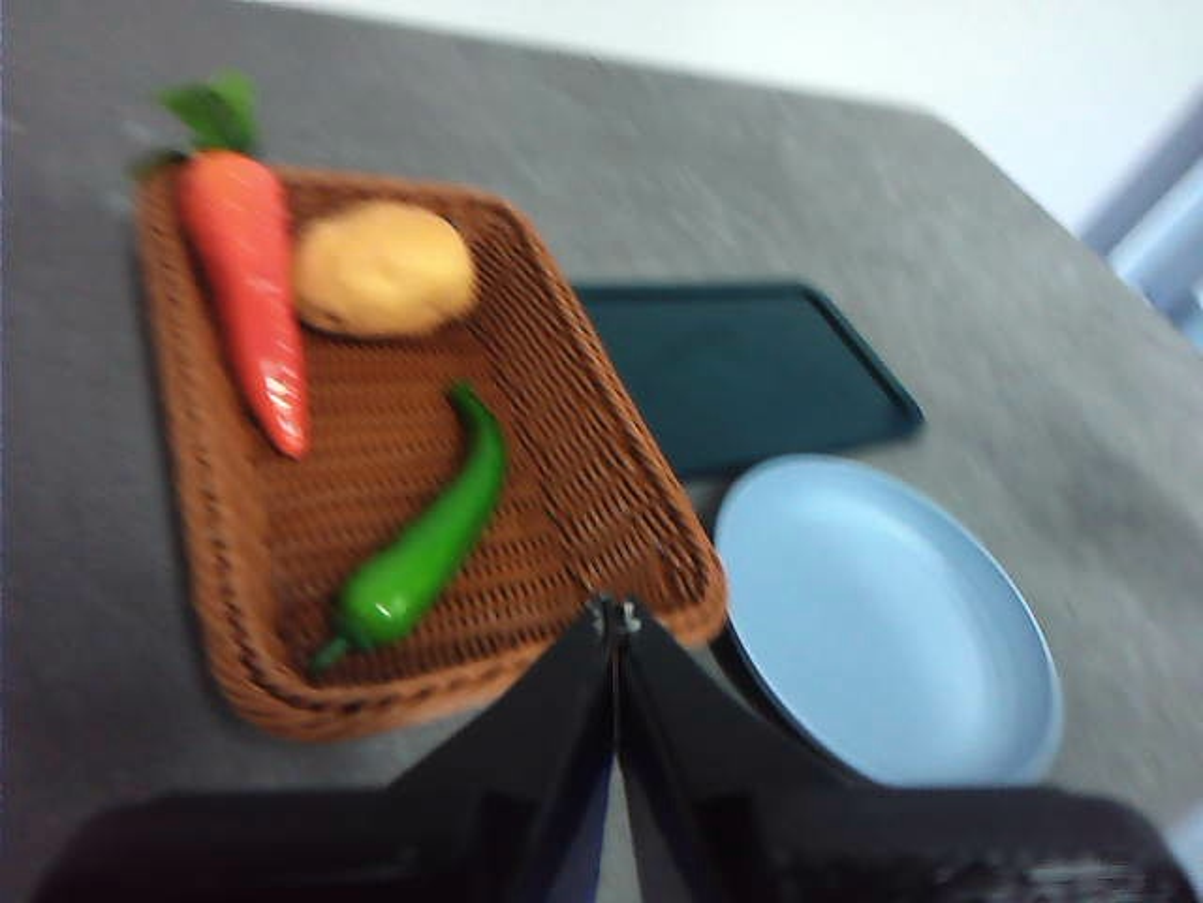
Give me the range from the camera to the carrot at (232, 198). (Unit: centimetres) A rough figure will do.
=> 37 cm.
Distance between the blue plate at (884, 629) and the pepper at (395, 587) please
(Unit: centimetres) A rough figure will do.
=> 27 cm.
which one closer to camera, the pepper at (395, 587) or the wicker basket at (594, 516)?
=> The pepper.
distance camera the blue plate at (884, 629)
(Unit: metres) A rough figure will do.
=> 0.46 m.
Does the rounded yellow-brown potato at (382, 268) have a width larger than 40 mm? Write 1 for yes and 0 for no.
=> 1
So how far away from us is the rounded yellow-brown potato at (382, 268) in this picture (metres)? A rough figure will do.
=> 0.40 m.
